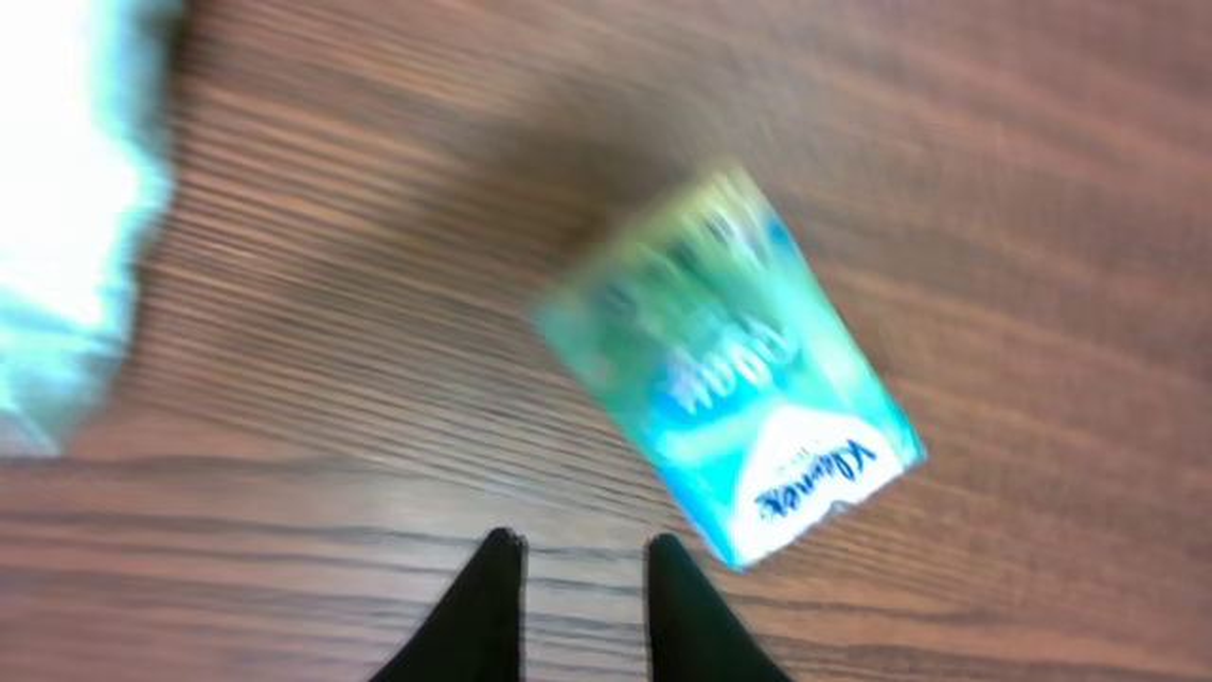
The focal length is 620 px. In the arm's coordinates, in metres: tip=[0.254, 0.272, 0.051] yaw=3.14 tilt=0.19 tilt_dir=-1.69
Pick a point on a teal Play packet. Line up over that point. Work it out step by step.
Teal Play packet: pixel (692, 324)
Spot straight below the gripper: (595, 419)
Offset right in the image ≈ 0.017 m
Offset up in the image ≈ 0.032 m
Image right, in the arm's axes = (cos(yaw), sin(yaw)) = (cos(3.14), sin(3.14)) = (-1.000, 0.002)
Image up, in the arm's axes = (-sin(yaw), cos(yaw)) = (-0.002, -1.000)
Move = offset right × image right + offset up × image up = 0.017 × (-1.000, 0.002) + 0.032 × (-0.002, -1.000) = (-0.017, -0.032) m
Target = tip + move = (0.254, 0.272) + (-0.017, -0.032) = (0.237, 0.240) m
Length of the move = √((-0.017)² + (-0.032)²) = 0.036 m
Lined up already (within 0.02 m)? 0.036 ≥ 0.02, so no
